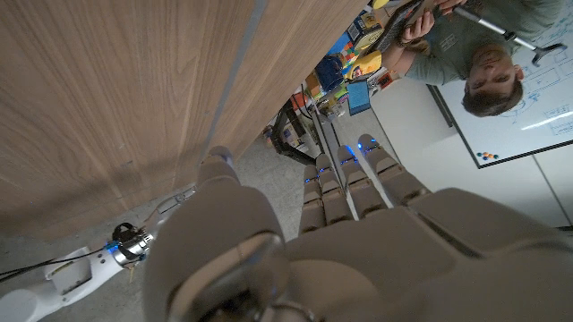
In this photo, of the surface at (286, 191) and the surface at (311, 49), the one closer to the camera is the surface at (311, 49).
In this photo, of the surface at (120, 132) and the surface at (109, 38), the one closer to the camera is the surface at (109, 38).
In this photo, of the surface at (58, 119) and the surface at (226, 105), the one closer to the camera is the surface at (58, 119).
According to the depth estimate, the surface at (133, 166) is 51.0 cm from the camera.
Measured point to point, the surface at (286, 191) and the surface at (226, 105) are 82.6 cm apart.
